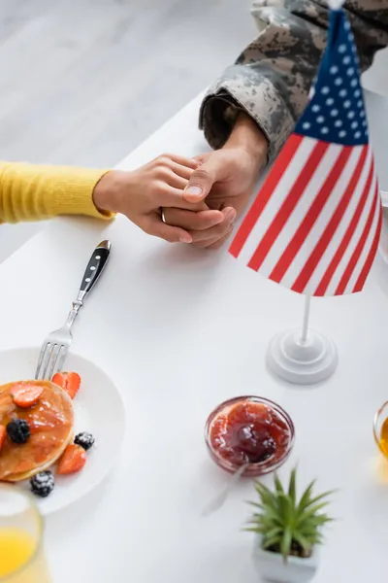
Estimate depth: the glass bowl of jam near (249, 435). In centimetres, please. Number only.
121

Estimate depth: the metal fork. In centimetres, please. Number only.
133

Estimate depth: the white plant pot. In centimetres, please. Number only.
108

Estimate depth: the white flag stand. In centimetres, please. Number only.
129

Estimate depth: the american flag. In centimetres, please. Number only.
116

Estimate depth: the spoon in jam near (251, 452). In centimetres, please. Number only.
120

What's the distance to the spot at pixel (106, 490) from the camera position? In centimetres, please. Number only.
119

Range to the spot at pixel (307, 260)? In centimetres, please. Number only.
120

